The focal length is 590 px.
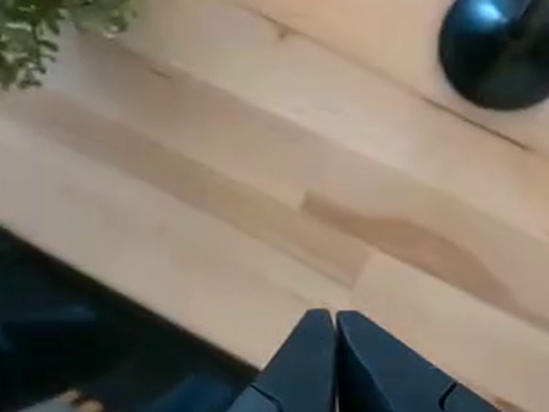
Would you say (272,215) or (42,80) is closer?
(272,215)

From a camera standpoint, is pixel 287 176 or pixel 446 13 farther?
pixel 287 176

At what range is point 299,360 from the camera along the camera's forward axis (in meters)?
0.082

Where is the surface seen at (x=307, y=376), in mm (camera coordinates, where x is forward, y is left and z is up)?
(77, -4, -22)

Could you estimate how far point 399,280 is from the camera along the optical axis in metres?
0.331

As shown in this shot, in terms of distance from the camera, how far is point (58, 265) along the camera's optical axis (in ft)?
1.290

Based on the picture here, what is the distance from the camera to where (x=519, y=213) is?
309mm

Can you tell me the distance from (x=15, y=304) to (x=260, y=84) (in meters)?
0.225

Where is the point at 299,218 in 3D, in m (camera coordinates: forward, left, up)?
(0.344, -0.015, -0.008)

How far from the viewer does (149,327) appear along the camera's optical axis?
0.379m

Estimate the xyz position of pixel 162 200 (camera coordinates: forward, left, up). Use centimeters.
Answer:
(36.8, 6.9, 0.3)

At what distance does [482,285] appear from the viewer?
31.8 cm

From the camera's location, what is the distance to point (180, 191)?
0.364 m

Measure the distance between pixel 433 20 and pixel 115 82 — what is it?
19.1 cm

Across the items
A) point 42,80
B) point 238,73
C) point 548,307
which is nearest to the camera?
point 548,307

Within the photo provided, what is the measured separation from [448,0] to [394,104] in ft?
0.192

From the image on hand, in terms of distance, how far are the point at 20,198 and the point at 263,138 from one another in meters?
0.173

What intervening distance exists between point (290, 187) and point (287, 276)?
0.053 metres

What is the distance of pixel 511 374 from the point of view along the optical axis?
0.318m

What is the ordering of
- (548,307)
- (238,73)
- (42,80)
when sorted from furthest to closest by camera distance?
(42,80) → (238,73) → (548,307)

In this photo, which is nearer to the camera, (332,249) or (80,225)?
(332,249)

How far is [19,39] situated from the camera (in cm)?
23.0

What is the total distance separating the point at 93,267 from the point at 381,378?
0.337 m
